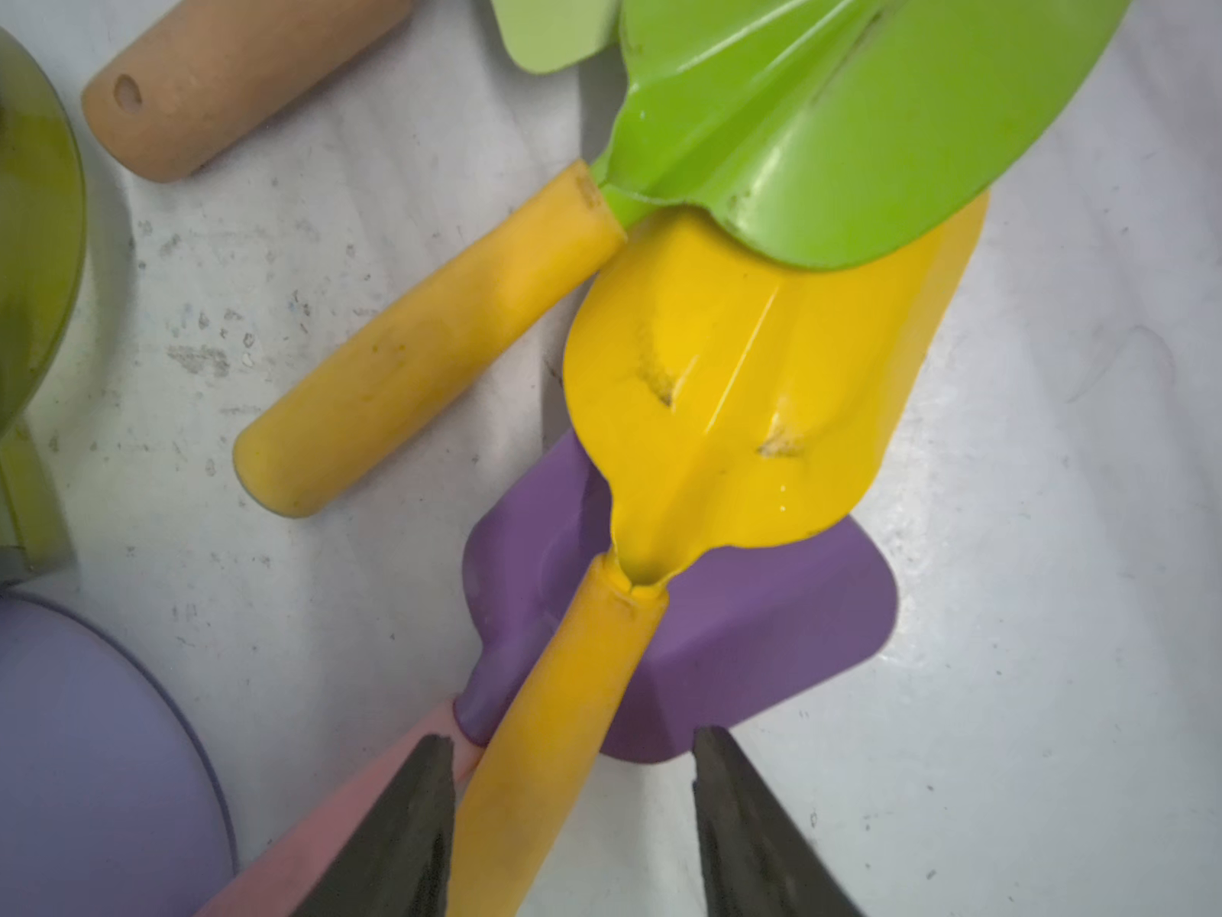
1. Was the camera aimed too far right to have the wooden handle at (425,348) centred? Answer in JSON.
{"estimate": "yes"}
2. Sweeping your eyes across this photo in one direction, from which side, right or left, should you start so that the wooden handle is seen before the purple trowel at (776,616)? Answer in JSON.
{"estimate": "left"}
